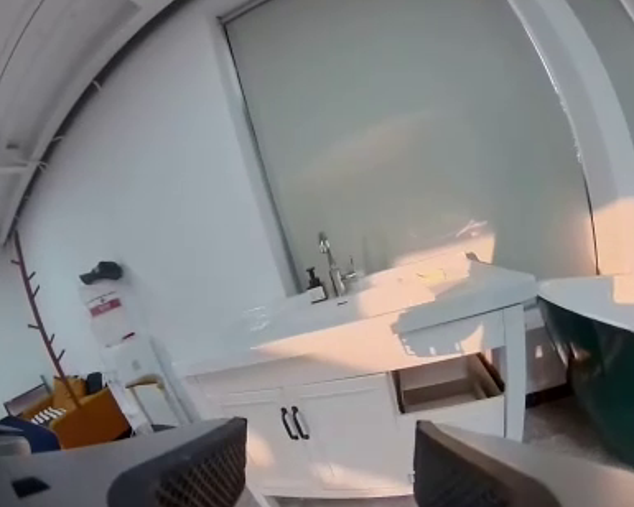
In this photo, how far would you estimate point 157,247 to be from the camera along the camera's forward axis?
1316 mm

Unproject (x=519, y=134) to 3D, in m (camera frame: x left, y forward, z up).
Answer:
(-0.897, 0.913, 0.586)

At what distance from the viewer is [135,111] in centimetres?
131.5

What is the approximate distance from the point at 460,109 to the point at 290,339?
3.936ft

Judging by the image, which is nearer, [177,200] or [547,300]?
[547,300]

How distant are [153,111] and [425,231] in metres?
1.62

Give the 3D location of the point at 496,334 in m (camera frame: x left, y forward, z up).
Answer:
(-0.409, 0.464, -0.171)

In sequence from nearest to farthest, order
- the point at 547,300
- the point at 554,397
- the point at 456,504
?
the point at 456,504 < the point at 547,300 < the point at 554,397

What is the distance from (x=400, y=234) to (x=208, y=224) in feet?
3.00

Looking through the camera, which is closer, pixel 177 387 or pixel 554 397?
pixel 554 397

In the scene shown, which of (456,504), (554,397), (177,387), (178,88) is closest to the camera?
(456,504)

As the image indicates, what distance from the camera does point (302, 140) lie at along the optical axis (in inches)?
47.39

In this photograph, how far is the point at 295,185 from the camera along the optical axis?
1224 millimetres

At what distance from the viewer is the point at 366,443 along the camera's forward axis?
0.56 meters

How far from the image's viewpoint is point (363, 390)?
1.806 feet

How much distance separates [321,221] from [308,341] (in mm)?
725

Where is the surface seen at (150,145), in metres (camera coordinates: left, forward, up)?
(0.948, 1.285, 0.650)

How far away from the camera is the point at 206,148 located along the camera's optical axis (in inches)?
46.19

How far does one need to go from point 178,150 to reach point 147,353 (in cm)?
123.9

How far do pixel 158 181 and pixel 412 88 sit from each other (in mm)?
1367

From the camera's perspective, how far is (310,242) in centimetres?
121.8

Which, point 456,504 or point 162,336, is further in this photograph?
point 162,336

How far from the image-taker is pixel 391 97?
1074 millimetres
